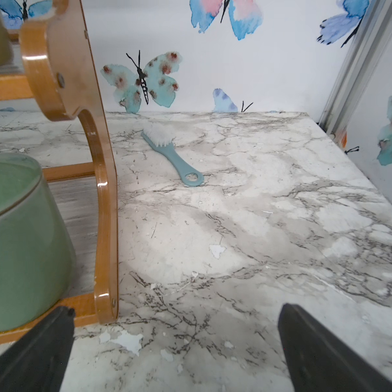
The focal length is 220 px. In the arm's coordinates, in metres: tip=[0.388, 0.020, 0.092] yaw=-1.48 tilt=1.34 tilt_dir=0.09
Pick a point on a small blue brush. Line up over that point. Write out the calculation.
Small blue brush: pixel (172, 153)
Going straight down, the gripper lands at: (172, 377)
Gap right in the image ≈ -0.001 m
Gap up in the image ≈ 0.262 m
Image right, in the arm's axes = (cos(yaw), sin(yaw)) = (cos(-1.48), sin(-1.48)) = (0.091, -0.996)
Image up, in the arm's axes = (-sin(yaw), cos(yaw)) = (0.996, 0.091)
Move = gap right · image right + gap up · image up = -0.001 · (0.091, -0.996) + 0.262 · (0.996, 0.091) = (0.261, 0.025) m
Target = tip + move = (0.388, 0.020) + (0.261, 0.025) = (0.649, 0.045) m
Length of the move = √(0.261² + 0.025²) = 0.262 m
Lined up before the move (within 0.02 m)? 0.262 ≥ 0.02, so no
